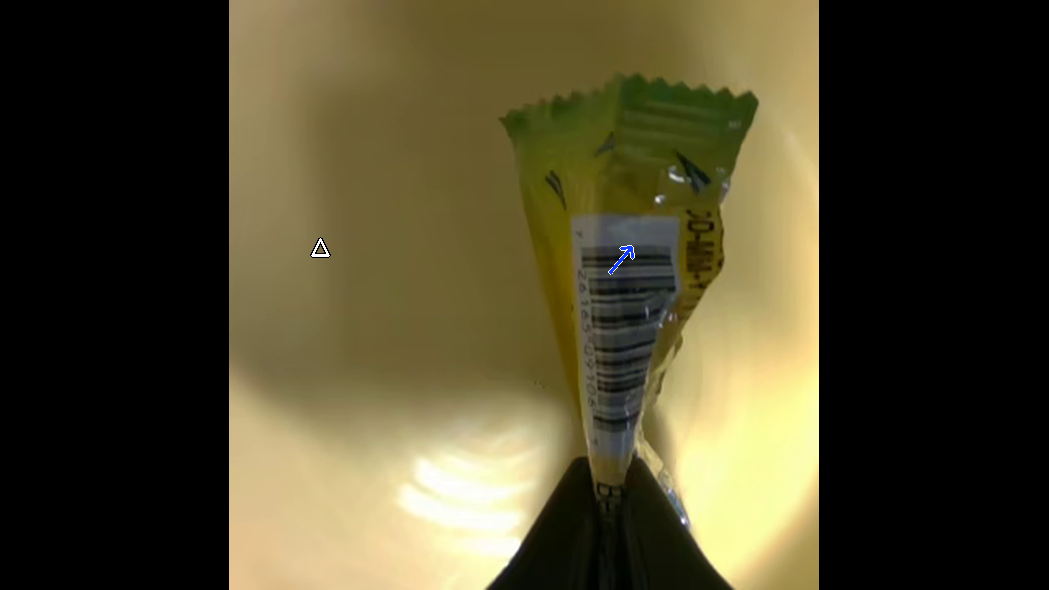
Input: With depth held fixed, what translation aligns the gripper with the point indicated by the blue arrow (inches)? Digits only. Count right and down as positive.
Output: (+0.2, -1.7)
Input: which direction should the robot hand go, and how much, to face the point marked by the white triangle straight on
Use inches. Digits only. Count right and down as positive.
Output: (-2.0, -1.5)
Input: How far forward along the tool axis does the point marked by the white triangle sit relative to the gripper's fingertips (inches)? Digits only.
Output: 0.7
